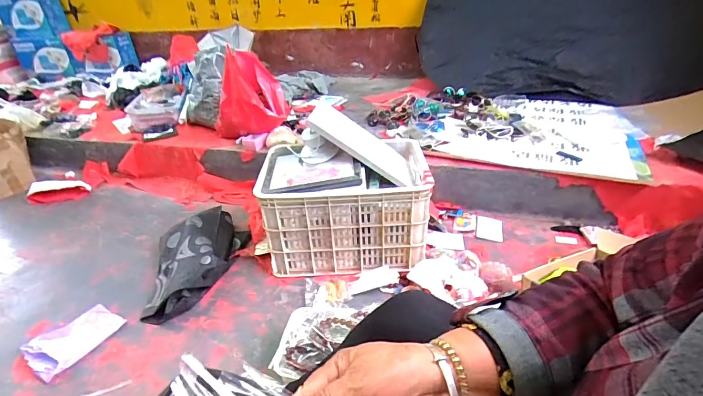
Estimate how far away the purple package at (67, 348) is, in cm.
99.4
